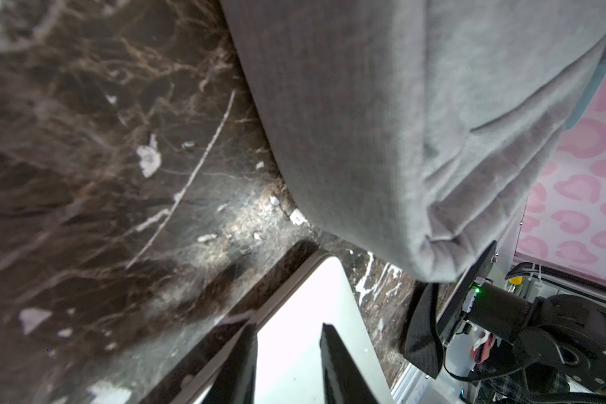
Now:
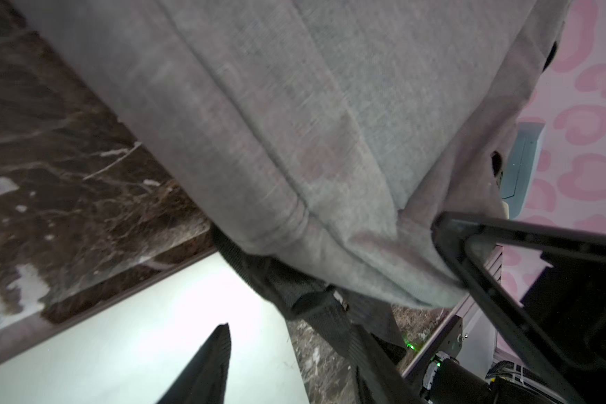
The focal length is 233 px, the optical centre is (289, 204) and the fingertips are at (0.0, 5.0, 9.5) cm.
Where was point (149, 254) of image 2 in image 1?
[222, 312]
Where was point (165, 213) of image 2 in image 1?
[230, 264]
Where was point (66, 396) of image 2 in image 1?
out of view
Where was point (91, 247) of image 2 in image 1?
[160, 334]
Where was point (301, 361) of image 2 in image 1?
[369, 334]
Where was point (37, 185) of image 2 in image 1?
[73, 299]
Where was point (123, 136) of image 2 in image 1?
[158, 195]
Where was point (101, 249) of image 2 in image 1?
[172, 331]
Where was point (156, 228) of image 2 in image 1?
[223, 284]
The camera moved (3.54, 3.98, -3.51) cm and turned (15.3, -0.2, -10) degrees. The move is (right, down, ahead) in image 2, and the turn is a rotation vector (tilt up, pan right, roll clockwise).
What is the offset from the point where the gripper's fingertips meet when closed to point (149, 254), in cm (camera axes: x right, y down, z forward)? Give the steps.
Same point in image 1: (222, 312)
Lens distortion: small
With the camera's turn undone = (222, 312) rotated by (-15.3, 0.2, 10) degrees = (184, 383)
Parallax in y = 383 - 254 = 129 px
Pixels from centre = 383 - 204 = 179 px
Depth = (focal length × move down - pixels from centre × move ahead) / parallax = (233 × 3.98 - 179 × (-3.51)) / 129 = (927.34 - (-628.29)) / 129 = 1555.63 / 129 = 12.1 cm
Right of the camera = (x - centre x) × depth / focal length = (149 - 289) × 12.1 / 233 = -7.3 cm
Down from the camera = (y - centre y) × depth / focal length = (254 - 204) × 12.1 / 233 = 2.6 cm
From the fingertips = (right, down, depth) - fingertips = (-7.3, 2.6, 12.1) - (0.0, 5.0, 9.5) = (-7.3, -2.4, 2.6) cm
Between the fingers? no
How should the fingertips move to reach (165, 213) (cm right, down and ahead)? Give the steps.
Same point in image 1: (230, 264)
Lens distortion: small
With the camera's turn undone = (230, 264) rotated by (-15.3, 0.2, 10) degrees = (208, 324)
Parallax in y = 324 - 213 = 111 px
Pixels from centre = 324 - 204 = 120 px
Depth = (focal length × move down - pixels from centre × move ahead) / parallax = (233 × 3.98 - 120 × (-3.51)) / 111 = (927.34 - (-421.2)) / 111 = 1348.54 / 111 = 12.1 cm
Right of the camera = (x - centre x) × depth / focal length = (165 - 289) × 12.1 / 233 = -6.4 cm
Down from the camera = (y - centre y) × depth / focal length = (213 - 204) × 12.1 / 233 = 0.5 cm
From the fingertips = (right, down, depth) - fingertips = (-6.4, 0.5, 12.1) - (0.0, 5.0, 9.5) = (-6.4, -4.5, 2.6) cm
Between the fingers? no
